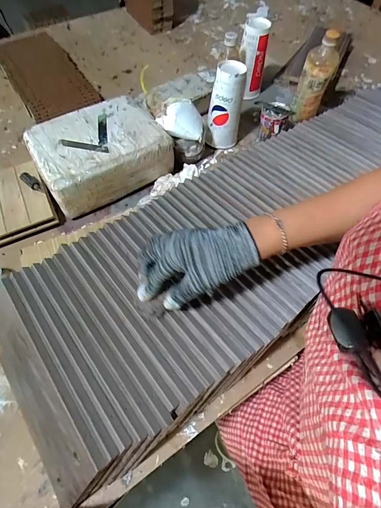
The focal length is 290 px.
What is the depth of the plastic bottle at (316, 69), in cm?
70.4
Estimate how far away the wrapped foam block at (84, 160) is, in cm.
63.8
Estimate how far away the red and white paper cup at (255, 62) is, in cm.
77.4
